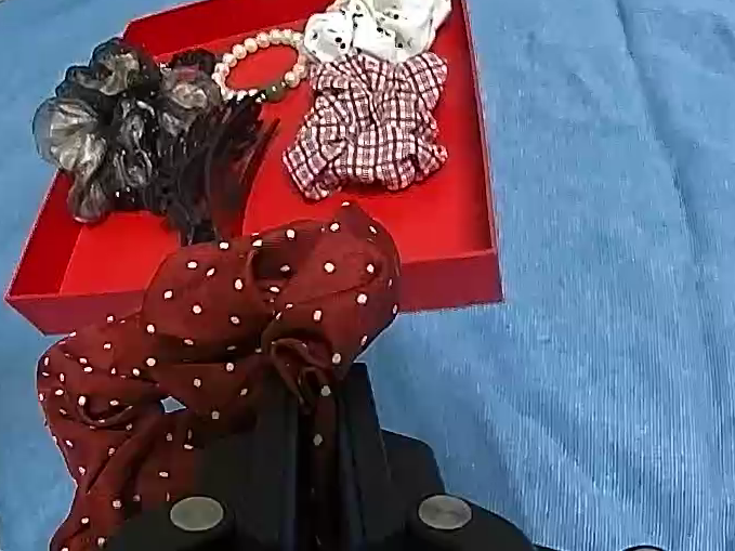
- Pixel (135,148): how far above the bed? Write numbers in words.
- thirty-one millimetres
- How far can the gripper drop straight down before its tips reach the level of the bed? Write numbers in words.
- one hundred sixteen millimetres
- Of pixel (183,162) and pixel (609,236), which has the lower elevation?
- pixel (609,236)
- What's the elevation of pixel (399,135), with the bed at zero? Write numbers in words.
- twenty-nine millimetres
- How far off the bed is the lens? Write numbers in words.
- two hundred thirty-two millimetres
